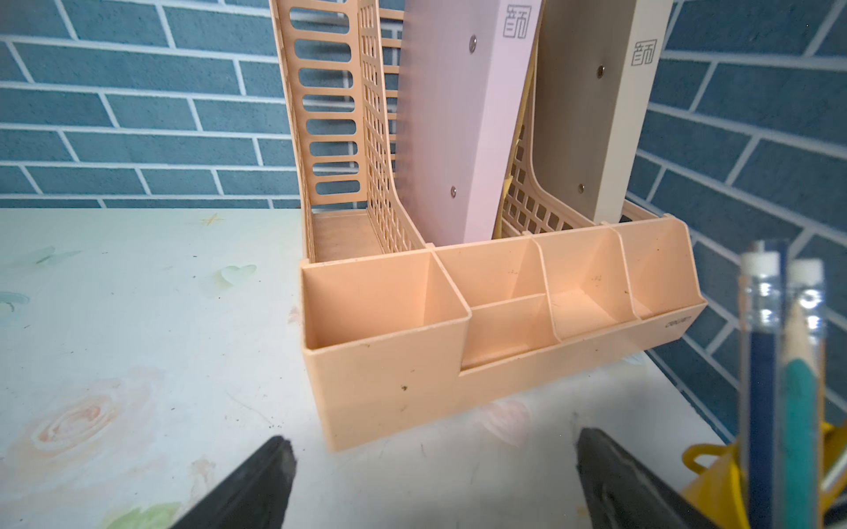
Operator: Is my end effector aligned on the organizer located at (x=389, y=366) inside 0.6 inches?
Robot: No
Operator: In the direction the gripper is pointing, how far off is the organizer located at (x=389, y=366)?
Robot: 5.3 centimeters
